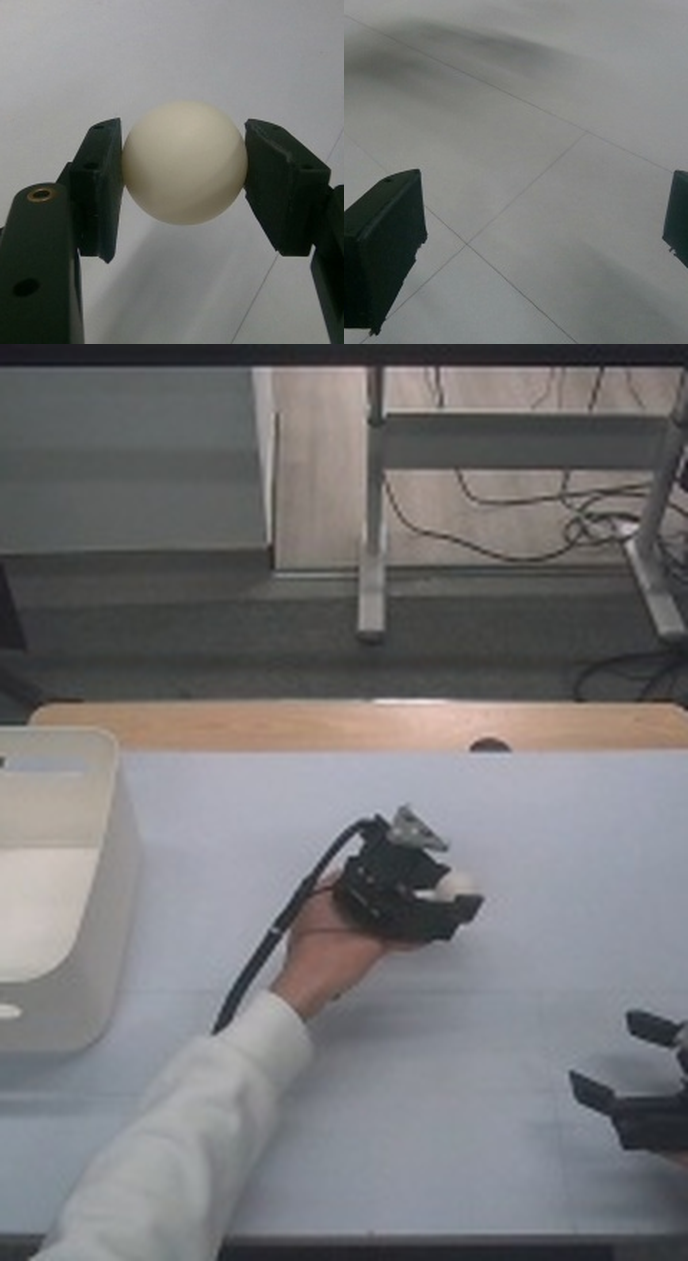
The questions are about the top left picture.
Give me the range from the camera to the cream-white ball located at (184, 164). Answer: The cream-white ball located at (184, 164) appears at a camera distance of 9.2 centimetres.
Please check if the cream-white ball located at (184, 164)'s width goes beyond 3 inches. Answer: Nope
